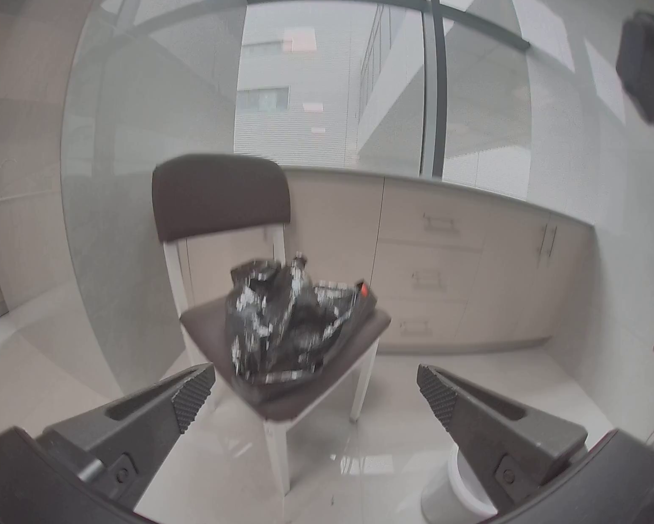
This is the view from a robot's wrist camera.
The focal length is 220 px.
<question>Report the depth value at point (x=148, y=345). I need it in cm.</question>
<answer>60.2 centimeters</answer>
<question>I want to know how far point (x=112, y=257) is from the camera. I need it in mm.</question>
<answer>442 millimeters</answer>
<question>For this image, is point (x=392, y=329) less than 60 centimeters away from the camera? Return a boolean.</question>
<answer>false</answer>
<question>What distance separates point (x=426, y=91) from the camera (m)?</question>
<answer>0.961 meters</answer>
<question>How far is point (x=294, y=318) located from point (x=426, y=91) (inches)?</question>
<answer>53.2 inches</answer>
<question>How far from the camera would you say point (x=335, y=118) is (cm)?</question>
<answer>110.5 centimeters</answer>
